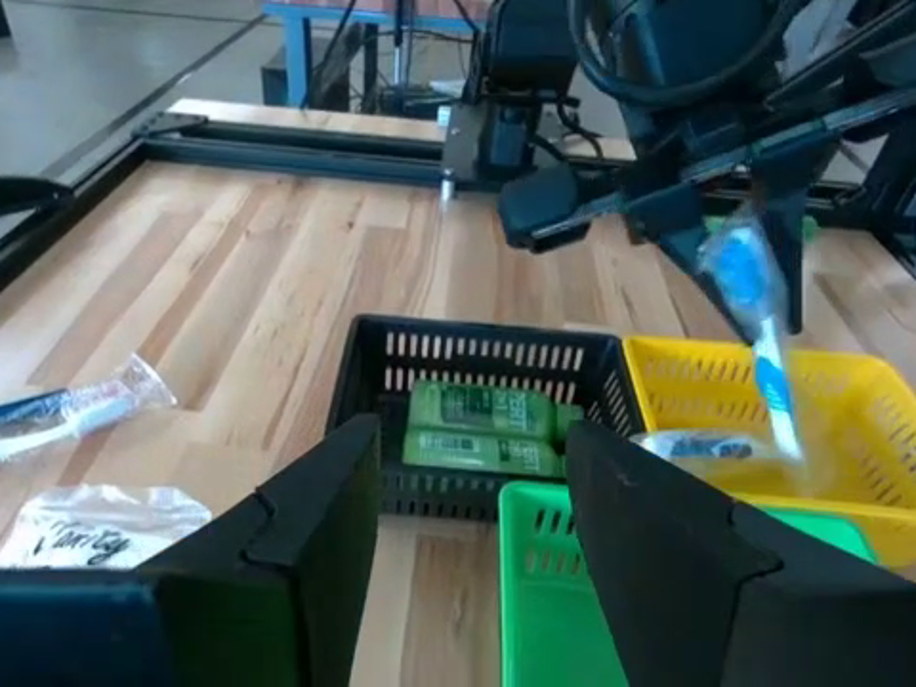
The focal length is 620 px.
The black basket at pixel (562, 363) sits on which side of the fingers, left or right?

Right.

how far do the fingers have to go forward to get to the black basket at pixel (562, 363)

24.3 centimetres.

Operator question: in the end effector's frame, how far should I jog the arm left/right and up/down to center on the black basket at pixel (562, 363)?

Right by 7.3 centimetres, down by 7.7 centimetres.

